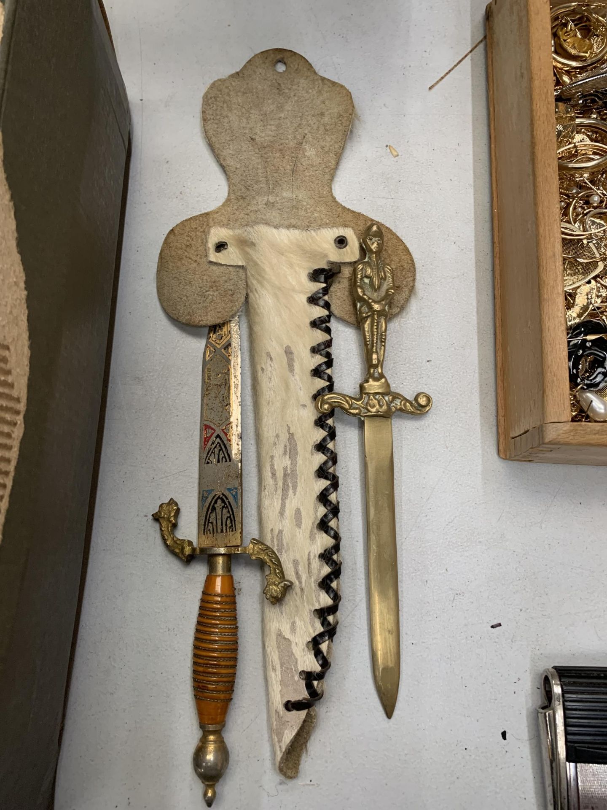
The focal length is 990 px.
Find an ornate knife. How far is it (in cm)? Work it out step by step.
Location: (377, 462)
Opposite edges: (373, 222), (389, 717)
Apparent size = sqrt((389 - 373)^2 + (717 - 222)^2) = 495 px
Physical size ≈ 23.1 cm
Distance from the camera = focal length * physical size / apparent size = 990 * 23.1 / 495 = 46.2 cm
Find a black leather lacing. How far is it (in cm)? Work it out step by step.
Location: (323, 497)
Opposite edges: (307, 708), (327, 271)
Apparent size = sqrt((327 - 307)^2 + (708 - 271)^2) = 437 px
Physical size ≈ 20.0 cm
Distance from the camera = focal length * physical size / apparent size = 990 * 20.0 / 437 = 45.3 cm
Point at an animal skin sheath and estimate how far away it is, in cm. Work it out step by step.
Location: (282, 338)
Opposite edges: (270, 54), (293, 774)
Apparent size = sqrt((293 - 270)^2 + (774 - 54)^2) = 720 px
Physical size ≈ 34.9 cm
Distance from the camera = focal length * physical size / apparent size = 990 * 34.9 / 720 = 48.0 cm
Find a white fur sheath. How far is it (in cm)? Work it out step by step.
Location: (289, 448)
Opposite edges: (281, 229), (293, 776)
Apparent size = sqrt((293 - 281)^2 + (776 - 229)^2) = 547 px
Physical size ≈ 25.5 cm
Distance from the camera = focal length * physical size / apparent size = 990 * 25.5 / 547 = 46.2 cm
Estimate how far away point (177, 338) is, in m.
0.486
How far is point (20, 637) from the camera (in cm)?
37.8
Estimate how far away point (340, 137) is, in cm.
50.3
